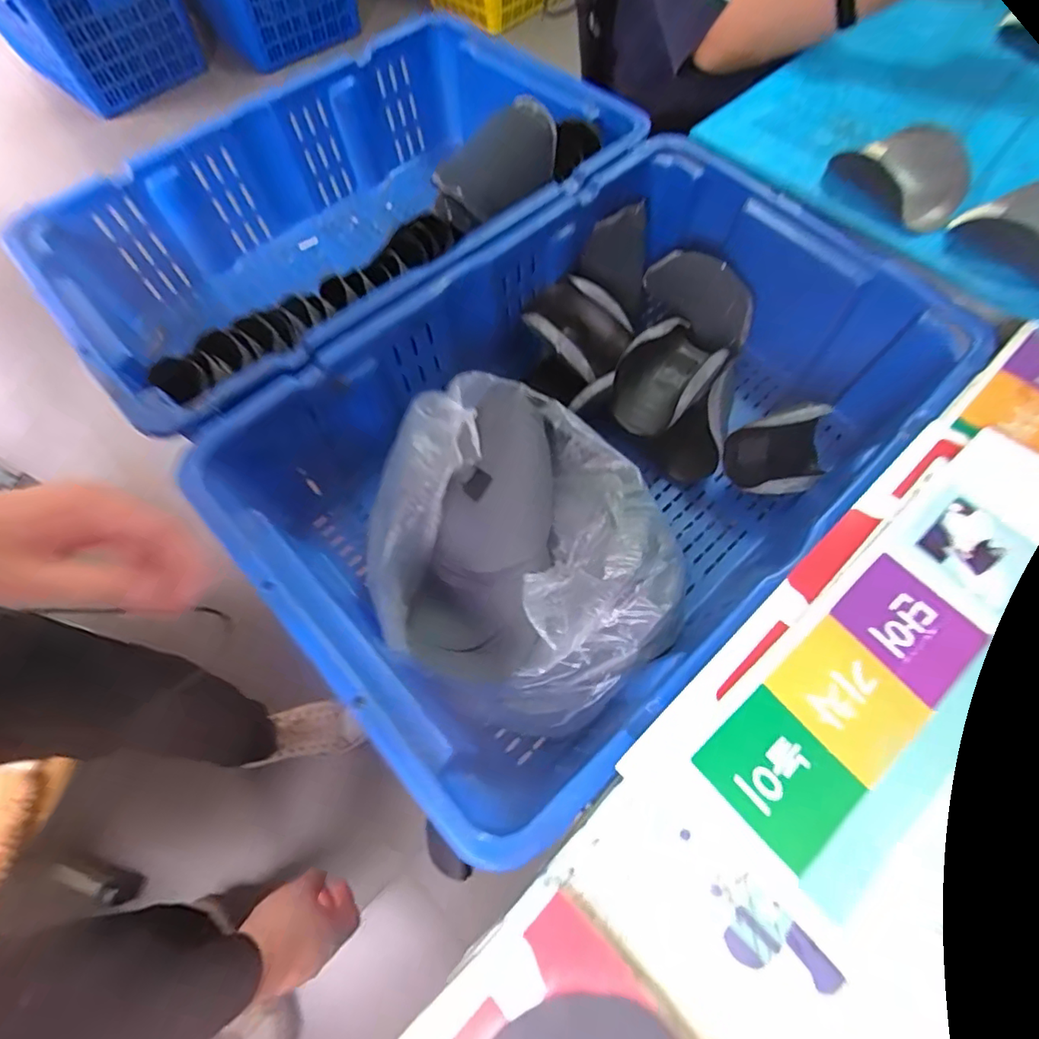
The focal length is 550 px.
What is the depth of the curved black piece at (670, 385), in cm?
62.7
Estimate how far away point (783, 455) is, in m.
0.577
